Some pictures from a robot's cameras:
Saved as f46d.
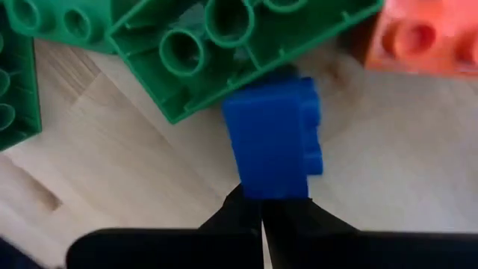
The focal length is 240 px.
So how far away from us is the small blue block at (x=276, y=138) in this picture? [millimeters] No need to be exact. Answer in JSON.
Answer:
{"estimate_mm": 72}
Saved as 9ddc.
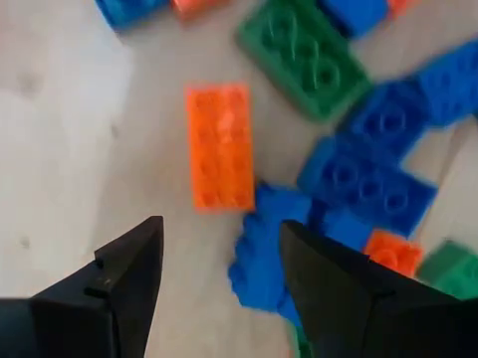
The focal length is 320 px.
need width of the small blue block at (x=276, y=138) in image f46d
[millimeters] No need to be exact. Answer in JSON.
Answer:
{"estimate_mm": 26}
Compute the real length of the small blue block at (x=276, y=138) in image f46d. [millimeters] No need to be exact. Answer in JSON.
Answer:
{"estimate_mm": 40}
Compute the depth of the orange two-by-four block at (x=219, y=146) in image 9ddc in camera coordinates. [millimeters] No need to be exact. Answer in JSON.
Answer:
{"estimate_mm": 161}
